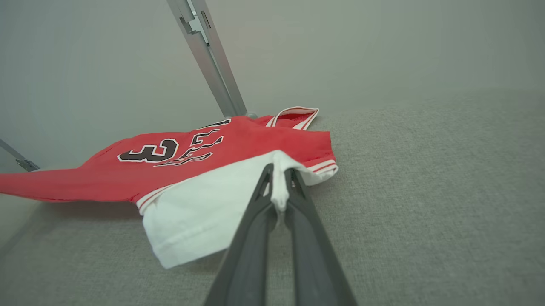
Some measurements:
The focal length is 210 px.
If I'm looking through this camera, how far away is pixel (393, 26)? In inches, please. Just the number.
17.1
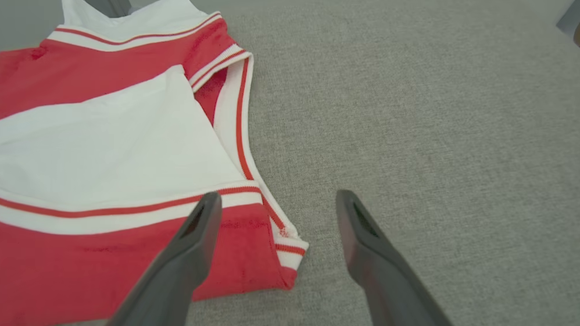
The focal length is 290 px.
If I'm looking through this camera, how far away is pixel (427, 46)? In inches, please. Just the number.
9.6
